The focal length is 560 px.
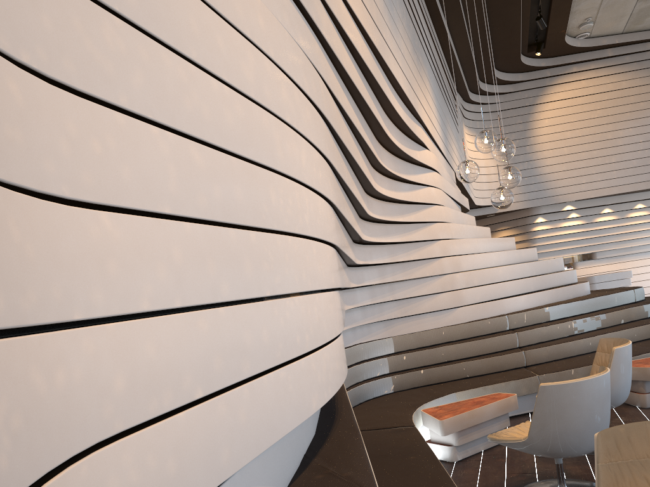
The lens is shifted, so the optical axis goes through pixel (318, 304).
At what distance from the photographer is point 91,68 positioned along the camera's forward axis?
91 cm

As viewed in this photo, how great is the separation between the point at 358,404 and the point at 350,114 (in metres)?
2.83

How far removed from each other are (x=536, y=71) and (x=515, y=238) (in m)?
3.85

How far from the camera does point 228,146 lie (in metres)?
1.34

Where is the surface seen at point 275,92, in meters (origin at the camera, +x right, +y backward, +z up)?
(-0.13, -1.69, 0.64)

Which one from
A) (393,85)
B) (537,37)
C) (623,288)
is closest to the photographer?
(393,85)

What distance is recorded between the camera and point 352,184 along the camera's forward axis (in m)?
3.29

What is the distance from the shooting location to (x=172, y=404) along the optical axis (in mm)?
999

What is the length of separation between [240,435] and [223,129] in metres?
0.71

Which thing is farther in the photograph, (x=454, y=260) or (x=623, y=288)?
(x=623, y=288)

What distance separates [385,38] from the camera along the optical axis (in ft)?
12.5

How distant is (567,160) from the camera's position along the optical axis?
42.5 feet

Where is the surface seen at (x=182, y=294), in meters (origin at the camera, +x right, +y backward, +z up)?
(-0.26, -1.07, 0.02)

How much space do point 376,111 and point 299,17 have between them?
5.40ft

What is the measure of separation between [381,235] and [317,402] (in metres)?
3.48

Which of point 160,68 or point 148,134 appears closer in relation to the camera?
point 148,134

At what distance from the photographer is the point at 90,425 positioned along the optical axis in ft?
2.61

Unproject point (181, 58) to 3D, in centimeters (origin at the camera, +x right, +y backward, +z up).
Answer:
(-29, -119, 52)

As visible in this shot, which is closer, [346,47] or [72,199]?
[72,199]

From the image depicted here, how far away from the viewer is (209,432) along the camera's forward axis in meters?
1.10

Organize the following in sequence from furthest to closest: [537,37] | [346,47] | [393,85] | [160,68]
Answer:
[537,37] > [393,85] > [346,47] > [160,68]

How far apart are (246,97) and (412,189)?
3.99m

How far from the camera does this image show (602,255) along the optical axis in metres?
14.1
